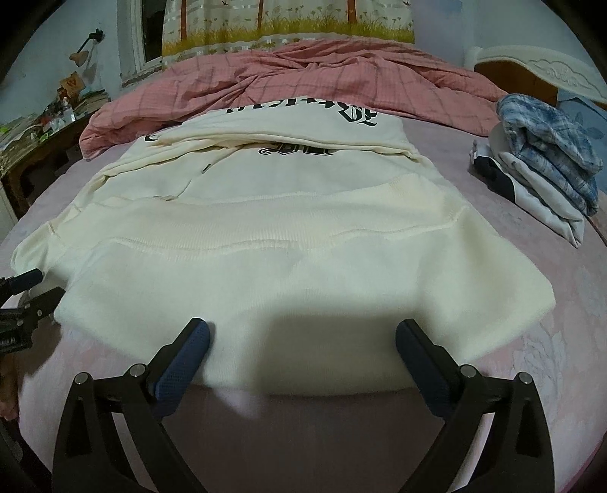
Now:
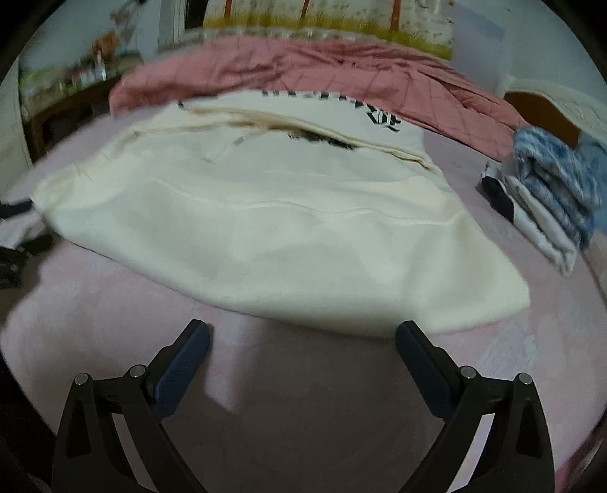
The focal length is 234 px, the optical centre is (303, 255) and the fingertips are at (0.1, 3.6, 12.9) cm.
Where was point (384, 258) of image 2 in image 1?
[388, 289]
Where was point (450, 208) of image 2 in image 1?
[451, 204]
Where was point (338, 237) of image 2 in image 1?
[328, 272]
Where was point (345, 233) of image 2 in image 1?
[337, 266]
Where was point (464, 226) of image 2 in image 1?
[470, 224]
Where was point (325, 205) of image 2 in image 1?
[308, 233]
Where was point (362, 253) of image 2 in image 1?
[359, 288]
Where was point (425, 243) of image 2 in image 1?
[431, 256]
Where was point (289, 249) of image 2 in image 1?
[270, 301]
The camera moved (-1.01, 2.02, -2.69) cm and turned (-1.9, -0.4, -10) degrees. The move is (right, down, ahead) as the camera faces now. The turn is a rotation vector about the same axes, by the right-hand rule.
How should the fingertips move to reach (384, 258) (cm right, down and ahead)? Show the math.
In image 1: (388, 289)
Lens distortion: small
Without the rotation = (388, 289) rotated by (1.9, 0.4, 10) degrees = (383, 296)
Disparity in y = 296 - 258 = 38 px
Pixels from centre = 296 - 255 = 41 px
Depth = (focal length * move down - pixels from centre * move ahead) / disparity = (234 * 2.02 - 41 * (-2.69)) / 38 = (472.68 - (-110.29)) / 38 = 582.97 / 38 = 15.3 cm
Right of the camera ≈ 5.5 cm
Down from the camera ≈ 0.2 cm
Offset = (right, down, depth) - fingertips = (5.5, 0.2, 15.3) - (0.1, 3.6, 12.9) = (5.4, -3.4, 2.4) cm
Between the fingers? no
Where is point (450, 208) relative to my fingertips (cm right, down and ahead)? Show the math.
In image 1: (451, 204)
Lens distortion: too large to triangulate
Depth by eye ≈ 19.2 cm
Right of the camera ≈ 14.5 cm
Down from the camera ≈ -4.7 cm
Offset = (right, down, depth) - fingertips = (14.5, -4.7, 19.2) - (0.1, 3.6, 12.9) = (14.4, -8.3, 6.3) cm
Between the fingers? no
